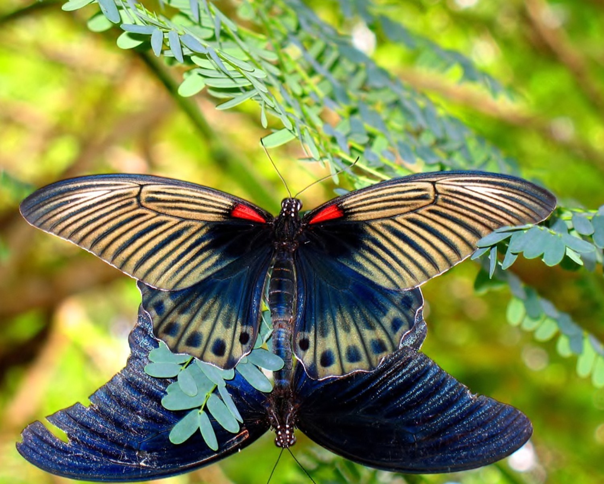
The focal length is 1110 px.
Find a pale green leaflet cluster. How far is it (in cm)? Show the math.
Location: (209, 388)
Edges: (163, 406), (281, 360)
Size in the image = √((281 − 163)² + (406 − 360)²) = 127 px
Actual size ≈ 3.1 cm
Depth = focal length × actual size / size in the image = 1110 × 3.1 / 127 = 27.1 cm
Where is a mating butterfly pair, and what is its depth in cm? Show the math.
Location: (308, 306)
Edges: (25, 429), (551, 208)
Size in the image = √((551 − 25)² + (429 − 208)²) = 571 px
Actual size ≈ 14.7 cm
Depth = focal length × actual size / size in the image = 1110 × 14.7 / 571 = 28.6 cm
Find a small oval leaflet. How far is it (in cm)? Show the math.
Location: (181, 399)
Edges: (162, 398), (205, 400)
Size in the image = √((205 − 162)² + (400 − 398)²) = 43 px
Actual size ≈ 1.0 cm
Depth = focal length × actual size / size in the image = 1110 × 1.0 / 43 = 25.8 cm
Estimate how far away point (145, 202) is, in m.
0.289
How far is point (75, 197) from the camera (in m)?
0.279
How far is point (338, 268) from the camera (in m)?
0.299
